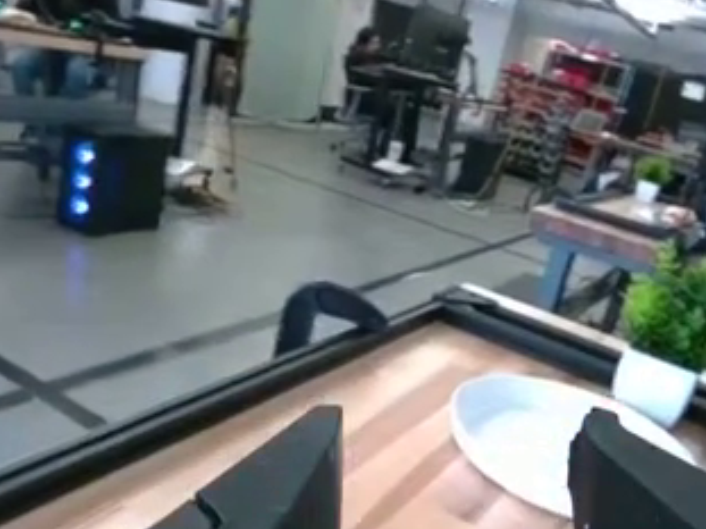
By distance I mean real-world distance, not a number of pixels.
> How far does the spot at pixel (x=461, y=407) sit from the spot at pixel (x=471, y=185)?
5.05 m
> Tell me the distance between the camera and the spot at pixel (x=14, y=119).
3.75 m
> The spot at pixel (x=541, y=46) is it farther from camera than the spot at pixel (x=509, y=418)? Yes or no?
yes
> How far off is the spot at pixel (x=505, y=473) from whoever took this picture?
0.51 m
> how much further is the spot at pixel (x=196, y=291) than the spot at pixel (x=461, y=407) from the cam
2.75 m
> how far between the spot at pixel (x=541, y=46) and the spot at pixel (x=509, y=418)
5.31 m
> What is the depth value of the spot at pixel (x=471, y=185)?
5.52 m
